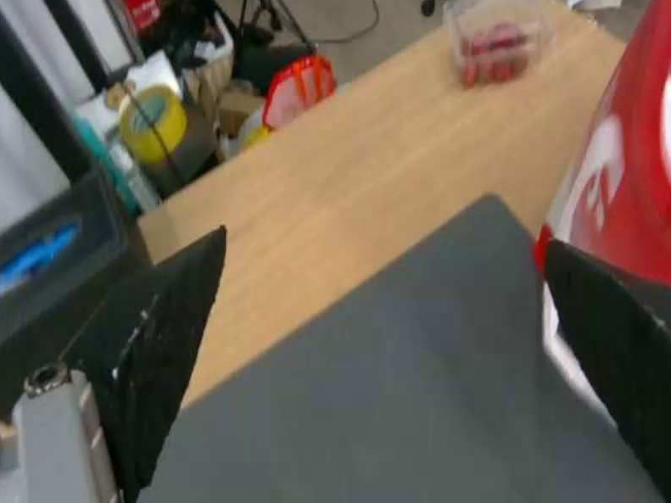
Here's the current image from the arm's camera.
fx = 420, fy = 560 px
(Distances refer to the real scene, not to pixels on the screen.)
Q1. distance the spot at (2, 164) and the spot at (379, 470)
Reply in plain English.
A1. The segment joining the spot at (2, 164) and the spot at (379, 470) has a length of 65.7 cm.

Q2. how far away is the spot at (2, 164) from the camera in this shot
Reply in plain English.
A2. The distance between the lens and the spot at (2, 164) is 64.4 cm.

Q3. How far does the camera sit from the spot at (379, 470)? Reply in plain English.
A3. From the viewpoint of this photo, the spot at (379, 470) is 37.6 cm away.

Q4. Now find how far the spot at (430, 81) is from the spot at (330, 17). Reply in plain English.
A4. In the real scene, the spot at (330, 17) and the spot at (430, 81) are separated by 180.5 cm, point to point.

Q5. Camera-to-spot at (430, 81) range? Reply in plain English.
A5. Relative to the camera, the spot at (430, 81) sits at a depth of 61.0 cm.

